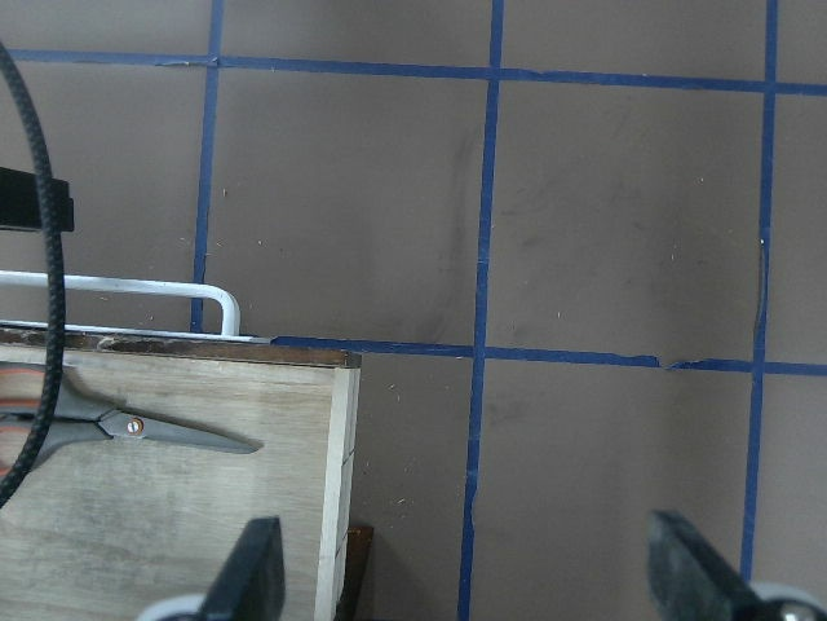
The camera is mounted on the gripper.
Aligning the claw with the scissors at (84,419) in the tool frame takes 0.230 metres left and 0.036 metres down.
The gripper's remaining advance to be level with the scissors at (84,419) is 0.225 metres.
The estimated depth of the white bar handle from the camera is 0.383 metres.
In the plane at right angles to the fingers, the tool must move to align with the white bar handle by 0.267 metres left and 0.056 metres up.
